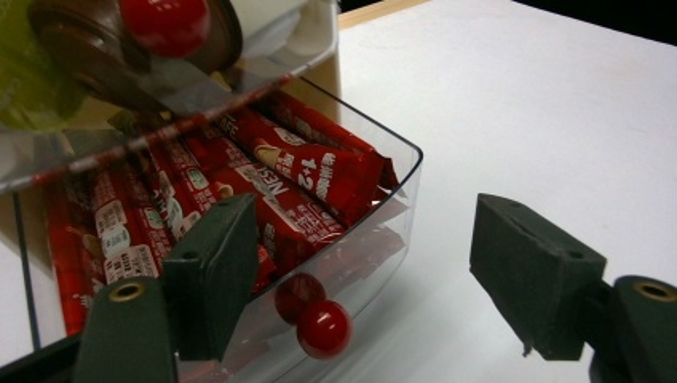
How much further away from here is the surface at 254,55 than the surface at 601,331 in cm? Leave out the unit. 5.0
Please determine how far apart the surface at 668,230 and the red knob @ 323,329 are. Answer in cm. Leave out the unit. 20.7
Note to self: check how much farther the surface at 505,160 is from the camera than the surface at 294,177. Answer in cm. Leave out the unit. 10.1
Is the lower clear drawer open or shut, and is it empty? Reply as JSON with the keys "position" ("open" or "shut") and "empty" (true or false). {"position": "open", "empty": false}
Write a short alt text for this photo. Robot gripper near clear drawers holding red Nescafé sachets
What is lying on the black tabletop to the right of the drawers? The tabletop is white, not black.
